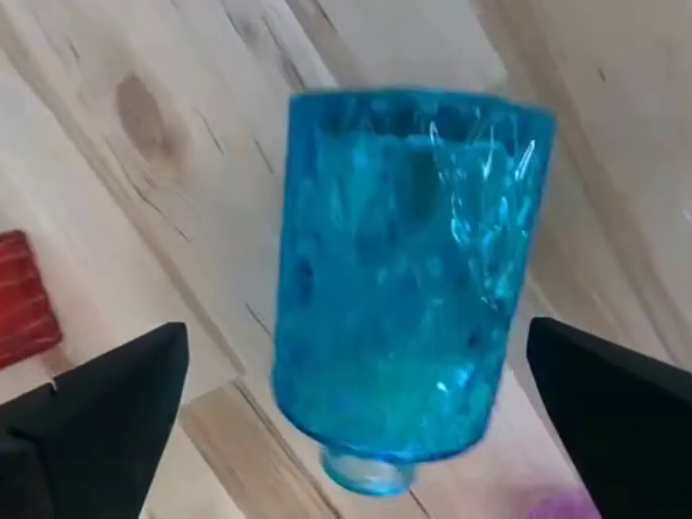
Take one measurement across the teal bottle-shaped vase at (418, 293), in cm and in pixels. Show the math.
Actual size ≈ 6.0 cm
Edges: (278, 284), (517, 300)
Size in the image = √((517 - 278)² + (300 - 284)²) = 240 px
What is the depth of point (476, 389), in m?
0.114
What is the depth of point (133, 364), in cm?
8.1
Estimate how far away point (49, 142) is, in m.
0.180
